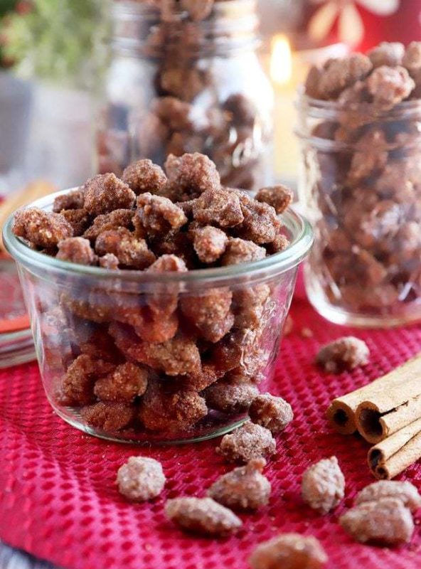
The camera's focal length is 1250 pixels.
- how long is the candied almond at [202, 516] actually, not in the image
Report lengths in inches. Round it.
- 1 inch
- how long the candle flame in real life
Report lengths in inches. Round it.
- 1 inch
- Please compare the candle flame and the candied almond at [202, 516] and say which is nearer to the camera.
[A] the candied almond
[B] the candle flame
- A
